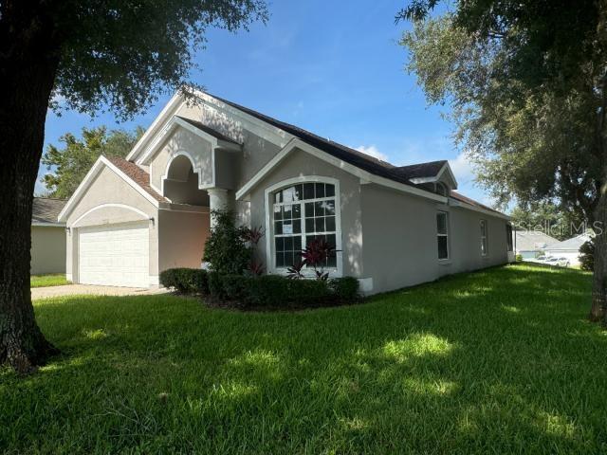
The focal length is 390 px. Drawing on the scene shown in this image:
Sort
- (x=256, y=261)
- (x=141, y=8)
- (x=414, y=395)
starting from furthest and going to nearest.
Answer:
(x=256, y=261), (x=141, y=8), (x=414, y=395)

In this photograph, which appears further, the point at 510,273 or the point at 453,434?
the point at 510,273

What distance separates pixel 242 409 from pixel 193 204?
11899 millimetres

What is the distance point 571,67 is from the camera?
27.3 feet

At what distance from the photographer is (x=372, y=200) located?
10156mm

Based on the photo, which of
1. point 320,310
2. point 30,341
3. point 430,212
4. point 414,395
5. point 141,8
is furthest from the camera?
point 430,212

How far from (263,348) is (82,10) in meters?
5.85

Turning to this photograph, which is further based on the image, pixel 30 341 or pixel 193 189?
pixel 193 189

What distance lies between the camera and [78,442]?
3041mm

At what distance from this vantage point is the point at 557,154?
15047 mm

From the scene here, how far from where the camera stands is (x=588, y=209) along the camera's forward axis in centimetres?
2053

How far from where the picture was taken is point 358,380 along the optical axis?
13.6 feet

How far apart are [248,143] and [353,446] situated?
10944mm

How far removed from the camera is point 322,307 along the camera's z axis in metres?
8.86

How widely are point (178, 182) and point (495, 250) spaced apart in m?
17.0

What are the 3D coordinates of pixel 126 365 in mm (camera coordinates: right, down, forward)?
(-2188, 1707, 4793)

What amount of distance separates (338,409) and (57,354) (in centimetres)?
406

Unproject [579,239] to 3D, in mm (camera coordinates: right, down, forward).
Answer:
(36117, 1549, 50625)

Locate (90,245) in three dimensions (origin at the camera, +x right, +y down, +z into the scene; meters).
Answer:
(-8.83, 0.77, 16.06)

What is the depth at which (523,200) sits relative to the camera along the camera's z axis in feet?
71.2

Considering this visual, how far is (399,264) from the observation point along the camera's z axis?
1138 cm

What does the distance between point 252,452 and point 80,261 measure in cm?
1636
